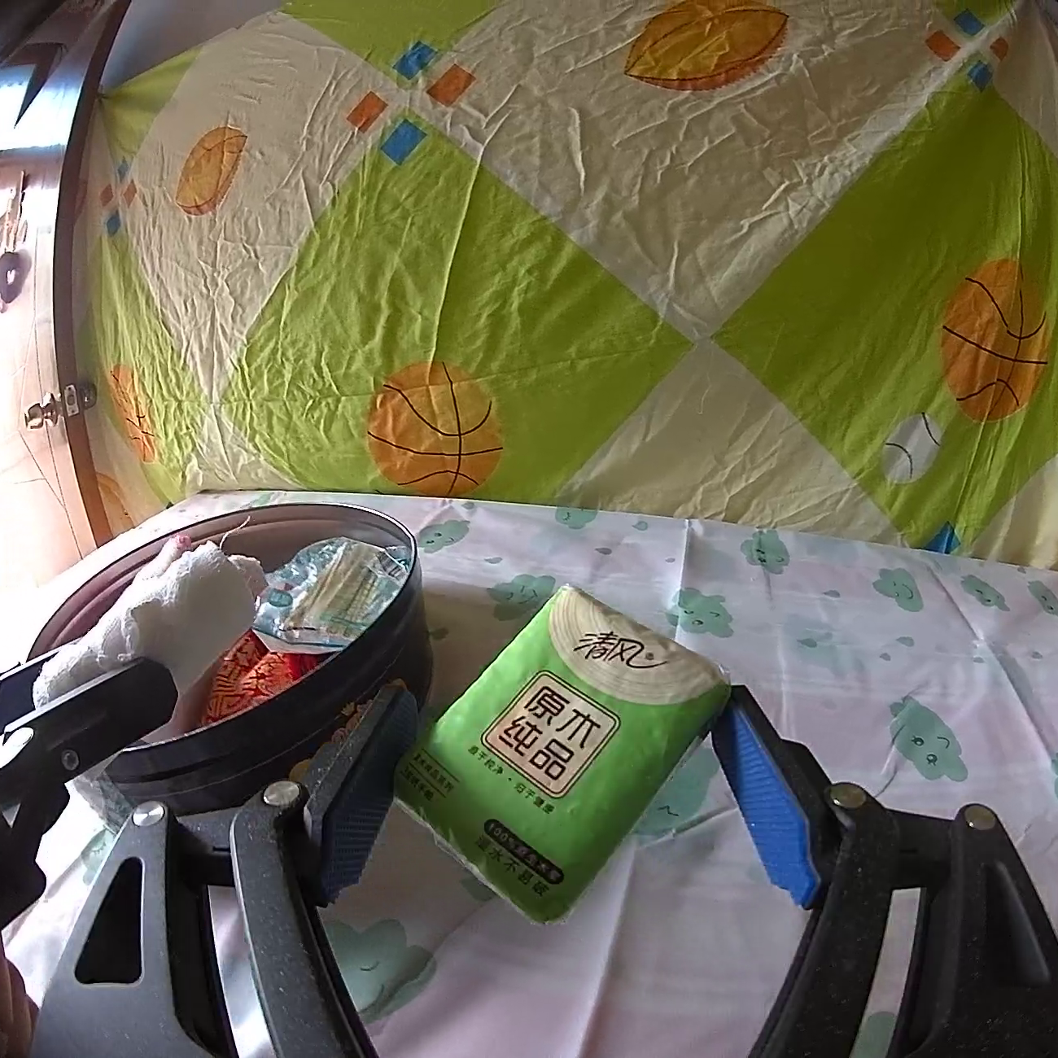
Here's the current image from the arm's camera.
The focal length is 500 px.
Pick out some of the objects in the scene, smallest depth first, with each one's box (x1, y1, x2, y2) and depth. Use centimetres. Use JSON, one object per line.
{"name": "round black bin", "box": [30, 504, 432, 825], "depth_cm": 13.4}
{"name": "clear plastic wrapper", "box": [254, 537, 412, 652], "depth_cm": 23.4}

